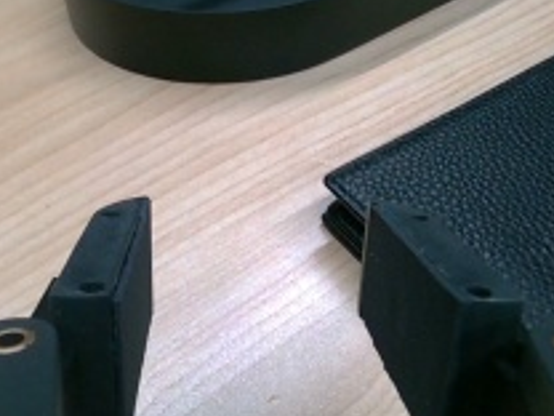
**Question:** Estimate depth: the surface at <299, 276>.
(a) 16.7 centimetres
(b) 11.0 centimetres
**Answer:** a

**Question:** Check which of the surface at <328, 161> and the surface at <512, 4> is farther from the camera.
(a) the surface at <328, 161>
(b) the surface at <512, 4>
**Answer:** b

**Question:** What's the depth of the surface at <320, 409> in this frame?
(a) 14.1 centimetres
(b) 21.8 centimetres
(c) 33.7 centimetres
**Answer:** a

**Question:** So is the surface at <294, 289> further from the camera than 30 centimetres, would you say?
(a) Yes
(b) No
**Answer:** b

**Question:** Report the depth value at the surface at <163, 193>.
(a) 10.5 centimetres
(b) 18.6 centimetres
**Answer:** b

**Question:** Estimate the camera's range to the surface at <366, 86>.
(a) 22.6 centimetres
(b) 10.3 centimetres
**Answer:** a

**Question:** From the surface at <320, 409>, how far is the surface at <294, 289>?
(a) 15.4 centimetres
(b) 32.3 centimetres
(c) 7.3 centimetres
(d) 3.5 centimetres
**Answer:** d

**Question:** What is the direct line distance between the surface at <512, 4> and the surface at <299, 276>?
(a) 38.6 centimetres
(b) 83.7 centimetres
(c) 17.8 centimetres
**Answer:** c

